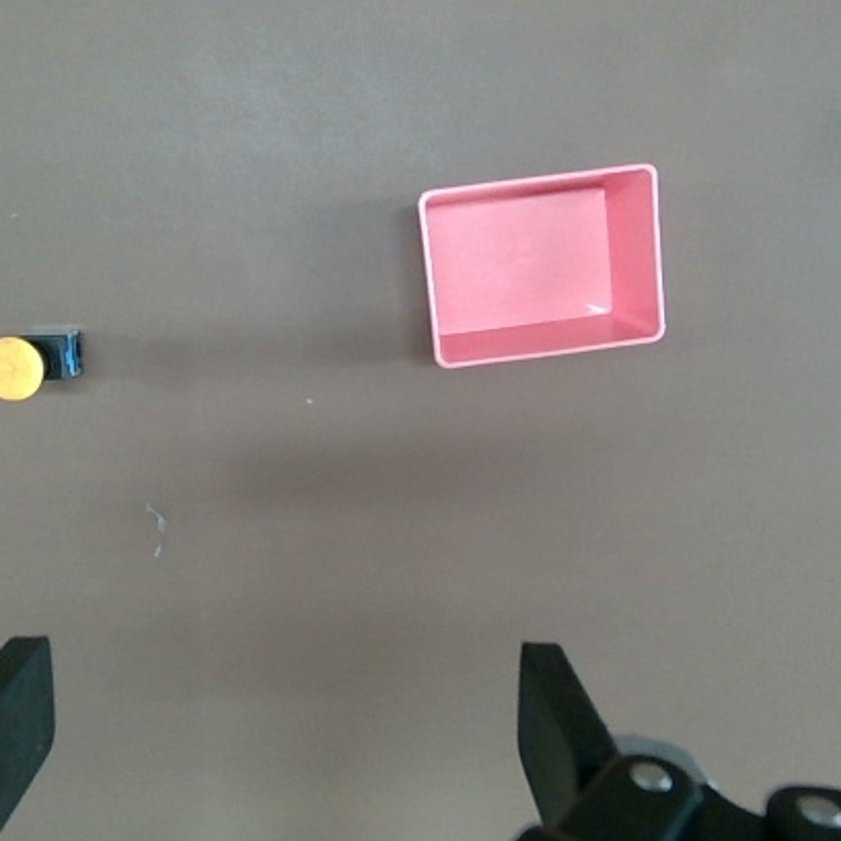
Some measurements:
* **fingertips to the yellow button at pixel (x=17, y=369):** 37.5cm
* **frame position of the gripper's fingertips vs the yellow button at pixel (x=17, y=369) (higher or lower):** lower
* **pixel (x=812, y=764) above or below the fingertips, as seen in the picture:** below
